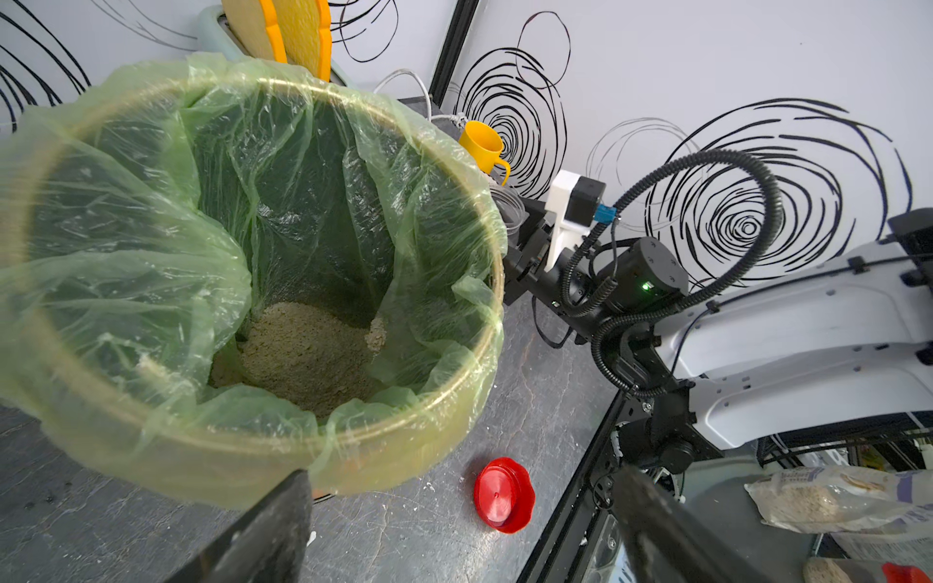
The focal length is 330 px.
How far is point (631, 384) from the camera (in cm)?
37.1
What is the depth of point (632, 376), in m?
0.368
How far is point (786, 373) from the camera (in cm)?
32.1
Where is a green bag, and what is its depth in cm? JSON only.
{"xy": [221, 189], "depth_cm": 23.0}
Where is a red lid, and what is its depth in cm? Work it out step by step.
Location: (503, 492)
Edges: (477, 477), (532, 512)
Size in the image = √((532 − 477)² + (512 − 477)²) = 65 px
Real size ≈ 7.5 cm
Depth = focal length × real size / size in the image = 330 × 7.5 / 65 = 38.1 cm
